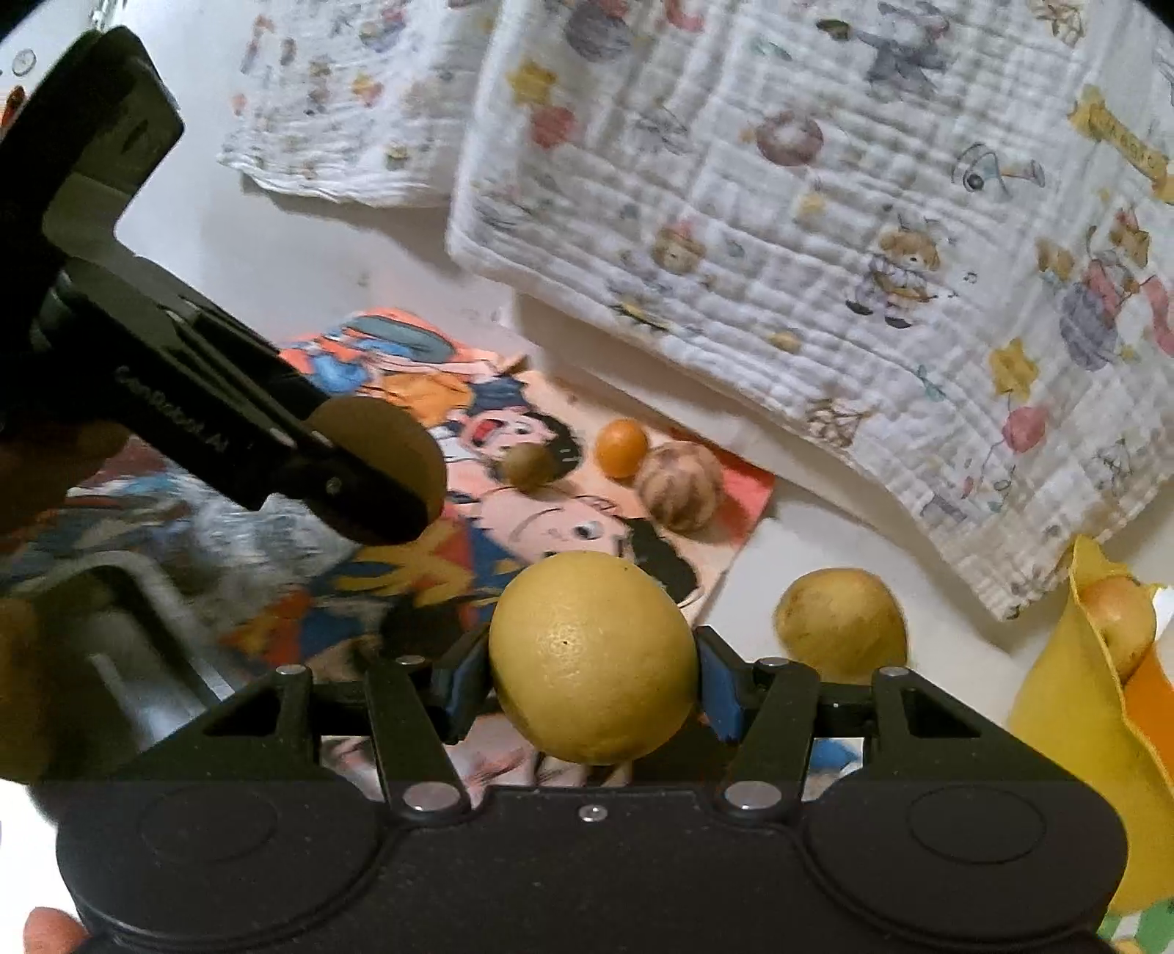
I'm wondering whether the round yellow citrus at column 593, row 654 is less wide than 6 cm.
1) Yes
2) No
1
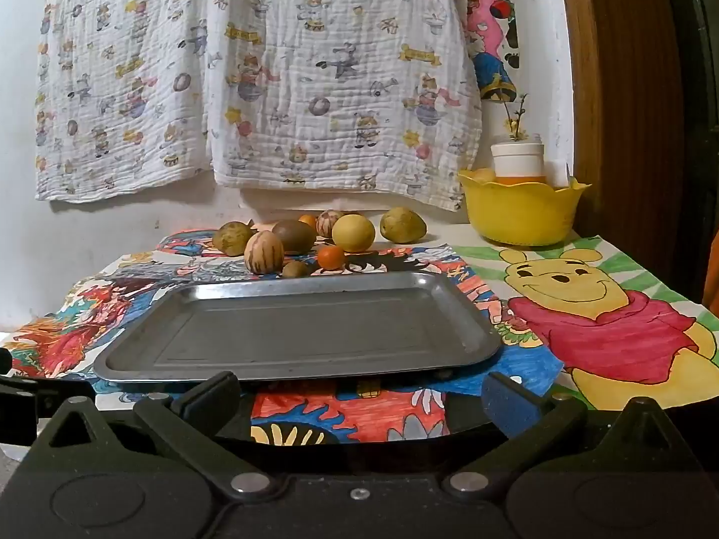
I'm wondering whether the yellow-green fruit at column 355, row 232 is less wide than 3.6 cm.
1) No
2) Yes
1
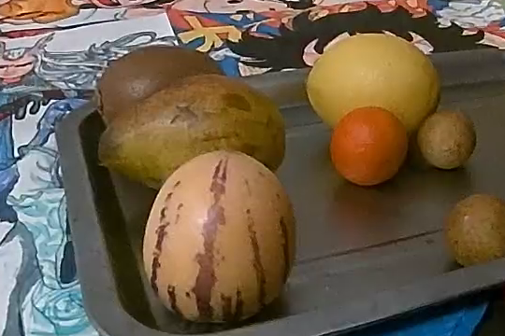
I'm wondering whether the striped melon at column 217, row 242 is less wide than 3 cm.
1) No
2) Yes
1
